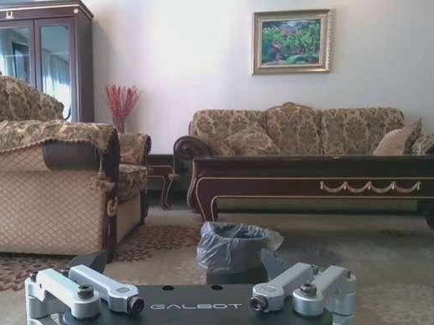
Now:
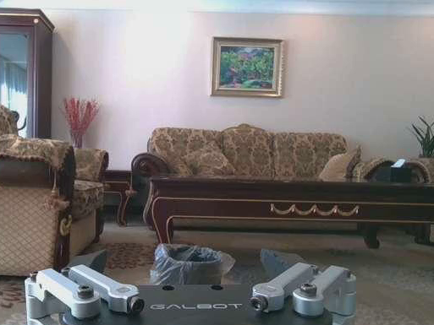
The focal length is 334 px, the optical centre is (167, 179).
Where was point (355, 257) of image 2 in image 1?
[416, 238]
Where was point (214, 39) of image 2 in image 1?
[255, 14]
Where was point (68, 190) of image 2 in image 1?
[113, 171]
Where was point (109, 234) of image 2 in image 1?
[154, 216]
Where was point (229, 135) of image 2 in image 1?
[273, 115]
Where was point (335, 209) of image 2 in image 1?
[393, 186]
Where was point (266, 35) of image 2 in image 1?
[311, 5]
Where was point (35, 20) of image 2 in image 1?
[75, 10]
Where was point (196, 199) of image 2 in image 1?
[241, 179]
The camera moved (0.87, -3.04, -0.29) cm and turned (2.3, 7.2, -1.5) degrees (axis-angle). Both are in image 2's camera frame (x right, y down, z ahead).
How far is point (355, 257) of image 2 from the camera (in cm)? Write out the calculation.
Match in image 1: (416, 238)
Lens distortion: small
Without the rotation = (416, 238) rotated by (-2.3, -7.2, 1.5) degrees = (356, 252)
Shift in y = 252 - 257 = -5 px, too small to triangulate
Depth ≈ 209.3 cm
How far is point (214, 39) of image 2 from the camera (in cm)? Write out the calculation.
Match in image 1: (255, 14)
Lens distortion: small
Without the rotation = (255, 14) rotated by (-2.3, -7.2, 1.5) degrees = (214, 36)
Shift in y = 36 - 39 = -3 px, too small to triangulate
Depth ≈ 359.2 cm
